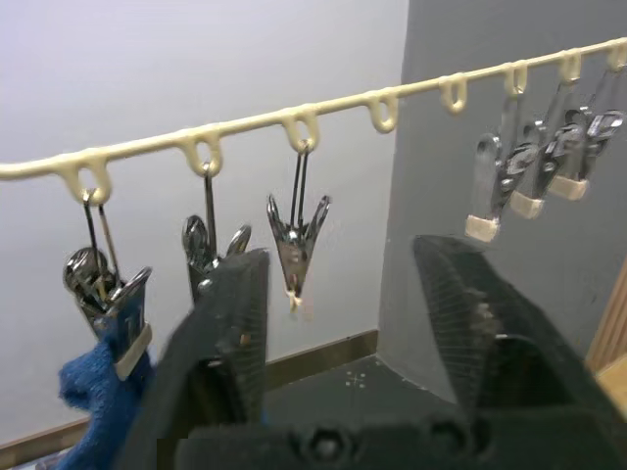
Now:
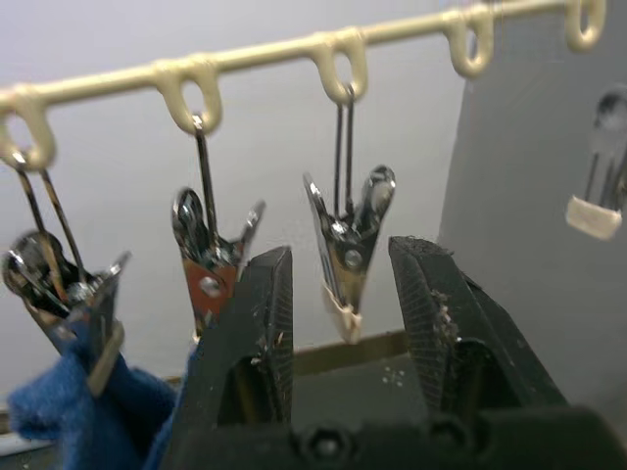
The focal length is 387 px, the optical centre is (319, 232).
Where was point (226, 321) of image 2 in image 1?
on the gripper
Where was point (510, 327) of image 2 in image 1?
on the gripper
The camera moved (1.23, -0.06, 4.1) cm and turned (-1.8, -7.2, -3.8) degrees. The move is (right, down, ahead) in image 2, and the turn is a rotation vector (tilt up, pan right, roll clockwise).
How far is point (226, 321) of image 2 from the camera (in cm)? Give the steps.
Match in image 1: it moves with the camera, so can't triangulate
Depth ≈ 7.2 cm
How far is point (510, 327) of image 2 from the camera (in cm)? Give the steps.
Match in image 1: it moves with the camera, so can't triangulate
Depth ≈ 6.8 cm
